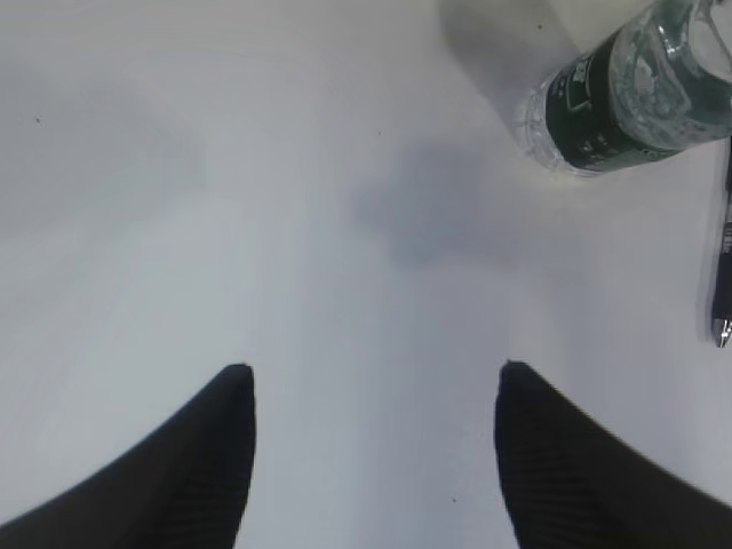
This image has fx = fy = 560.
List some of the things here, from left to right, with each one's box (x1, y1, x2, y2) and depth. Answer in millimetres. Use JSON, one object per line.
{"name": "clear plastic bottle", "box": [518, 0, 732, 175], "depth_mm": 199}
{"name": "black pen", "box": [713, 141, 732, 348], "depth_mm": 315}

